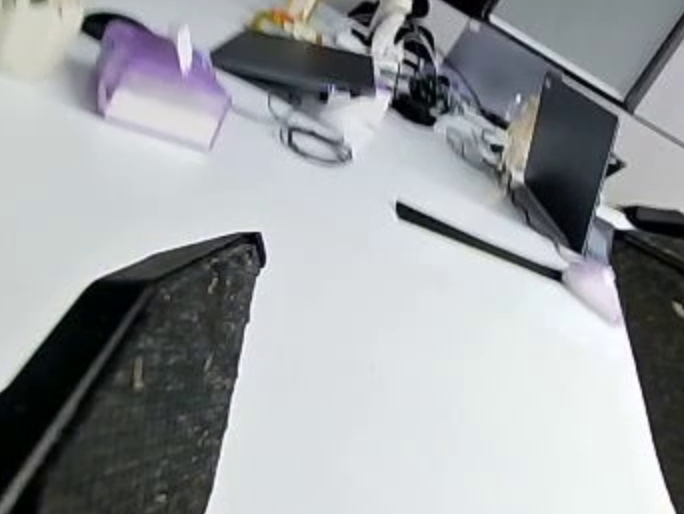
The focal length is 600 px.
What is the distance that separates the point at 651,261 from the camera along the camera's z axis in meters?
0.079

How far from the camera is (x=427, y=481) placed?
0.363 metres

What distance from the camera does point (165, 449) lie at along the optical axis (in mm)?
75

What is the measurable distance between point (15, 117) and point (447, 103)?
3.435 ft

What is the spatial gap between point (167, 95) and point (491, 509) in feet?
1.383

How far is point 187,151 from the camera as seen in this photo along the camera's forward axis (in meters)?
0.576

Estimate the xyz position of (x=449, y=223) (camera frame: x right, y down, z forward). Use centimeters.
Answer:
(13.8, -4.3, 76.5)

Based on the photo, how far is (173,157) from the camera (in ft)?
1.803

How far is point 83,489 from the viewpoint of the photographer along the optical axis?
6.0cm

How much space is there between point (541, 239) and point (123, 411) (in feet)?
2.980

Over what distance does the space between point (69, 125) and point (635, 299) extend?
510mm

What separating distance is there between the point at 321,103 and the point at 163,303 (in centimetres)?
90.1

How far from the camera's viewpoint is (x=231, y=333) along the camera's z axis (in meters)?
0.094

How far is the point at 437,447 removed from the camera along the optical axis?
39.2 cm

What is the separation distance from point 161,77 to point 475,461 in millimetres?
405

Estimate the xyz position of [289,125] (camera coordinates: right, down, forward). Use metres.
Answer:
(-0.066, -0.169, 0.776)

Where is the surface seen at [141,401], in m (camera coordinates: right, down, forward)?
(-0.021, 0.015, 0.069)

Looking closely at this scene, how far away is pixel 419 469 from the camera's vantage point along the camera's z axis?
36.8 cm
